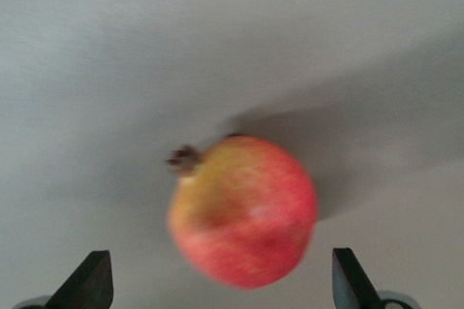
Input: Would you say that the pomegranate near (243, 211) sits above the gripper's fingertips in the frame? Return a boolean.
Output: True
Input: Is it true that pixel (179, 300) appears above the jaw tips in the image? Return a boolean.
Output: False
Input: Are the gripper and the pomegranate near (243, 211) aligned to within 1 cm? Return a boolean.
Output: False
